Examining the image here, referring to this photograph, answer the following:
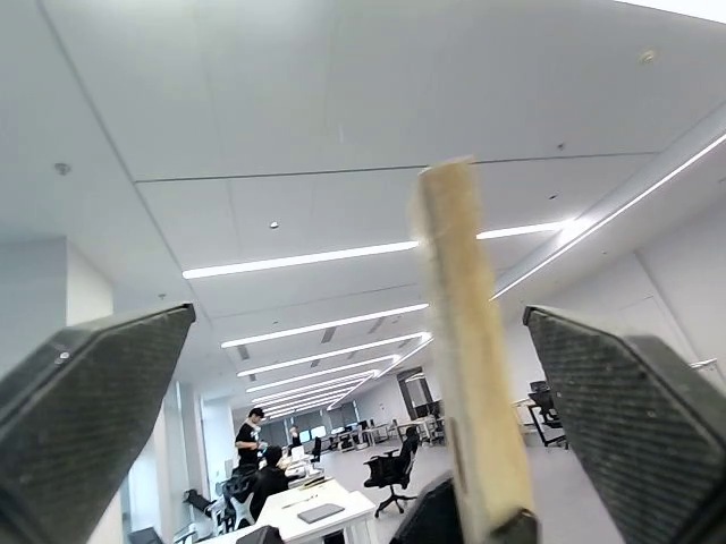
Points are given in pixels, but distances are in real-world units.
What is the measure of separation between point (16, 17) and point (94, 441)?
1.942 metres

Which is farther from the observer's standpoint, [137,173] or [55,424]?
[137,173]

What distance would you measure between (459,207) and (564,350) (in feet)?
0.150

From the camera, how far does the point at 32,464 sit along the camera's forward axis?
5.3 centimetres

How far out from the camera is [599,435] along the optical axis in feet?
0.217

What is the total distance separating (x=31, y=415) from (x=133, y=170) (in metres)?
2.308

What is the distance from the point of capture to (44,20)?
1.224m

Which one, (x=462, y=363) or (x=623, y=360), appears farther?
(x=462, y=363)

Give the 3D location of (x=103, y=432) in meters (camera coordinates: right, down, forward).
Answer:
(-0.050, 0.027, 0.067)

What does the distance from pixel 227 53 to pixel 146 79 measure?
1.226 ft

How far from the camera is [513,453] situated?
109 millimetres

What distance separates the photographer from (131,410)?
7.4cm

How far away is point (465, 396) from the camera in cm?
9.8

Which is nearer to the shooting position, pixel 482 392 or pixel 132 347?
pixel 132 347

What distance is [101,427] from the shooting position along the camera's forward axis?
0.066m

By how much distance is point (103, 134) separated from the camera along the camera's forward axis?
168.2 cm

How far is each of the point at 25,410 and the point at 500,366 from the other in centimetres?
10.2

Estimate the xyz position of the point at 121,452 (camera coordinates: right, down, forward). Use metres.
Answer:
(-0.049, 0.033, 0.071)

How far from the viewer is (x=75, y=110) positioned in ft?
5.082

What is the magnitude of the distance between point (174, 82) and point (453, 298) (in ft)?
6.355

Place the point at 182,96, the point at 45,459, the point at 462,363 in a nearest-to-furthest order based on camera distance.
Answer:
the point at 45,459 < the point at 462,363 < the point at 182,96

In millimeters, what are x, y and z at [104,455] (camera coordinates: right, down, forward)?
(-50, 32, 67)

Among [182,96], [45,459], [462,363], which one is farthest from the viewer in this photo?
[182,96]
